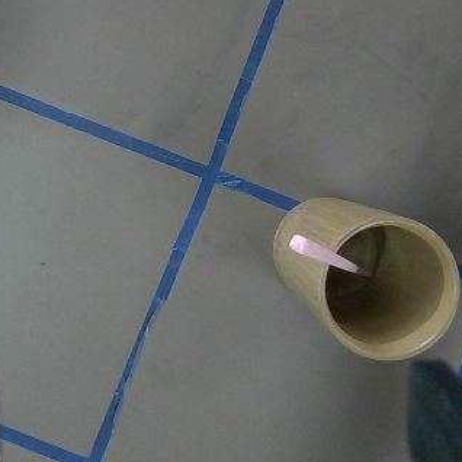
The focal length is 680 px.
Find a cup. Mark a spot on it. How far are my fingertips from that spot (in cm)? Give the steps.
Where the fingertips would meet: pixel (197, 378), depth ≈ 16.0 cm
Cup: pixel (388, 315), depth ≈ 43.8 cm
Forward = object depth - fingertip depth = 43.8 - 16.0 = 27.8 cm
Right of the fingertips ≈ 14.4 cm
Down from the fingertips ≈ 5.9 cm
Straight-line distance = √(forward² + right² + down²) = √(27.8² + 14.4² + 5.9²) = 31.9 cm
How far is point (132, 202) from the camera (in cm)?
51.2
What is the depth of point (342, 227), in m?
0.40
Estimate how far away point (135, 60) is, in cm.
51.2
